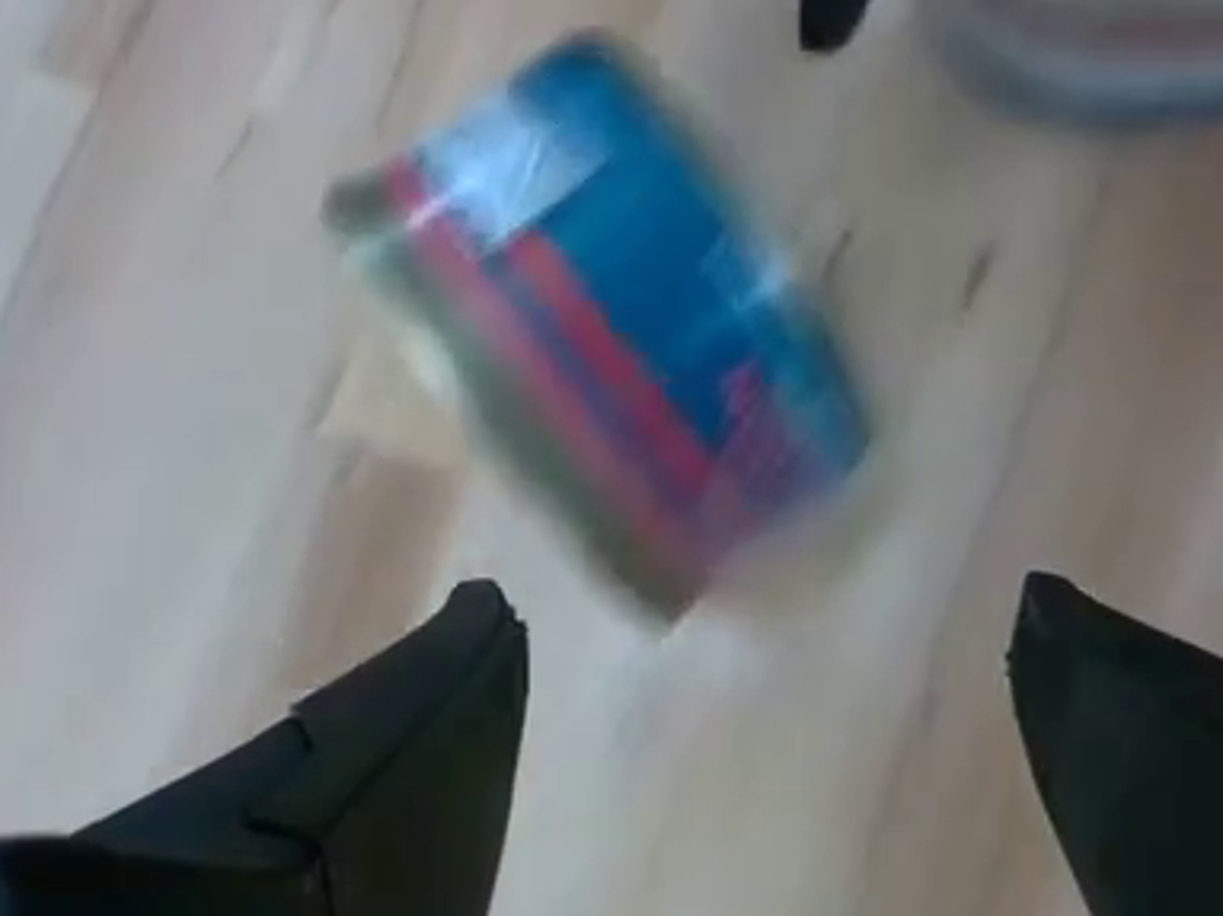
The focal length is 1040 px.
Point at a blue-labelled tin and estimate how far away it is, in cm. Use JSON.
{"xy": [566, 250], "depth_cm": 12.6}
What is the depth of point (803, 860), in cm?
18.4
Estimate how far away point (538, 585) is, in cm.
20.4
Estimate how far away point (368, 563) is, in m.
0.213
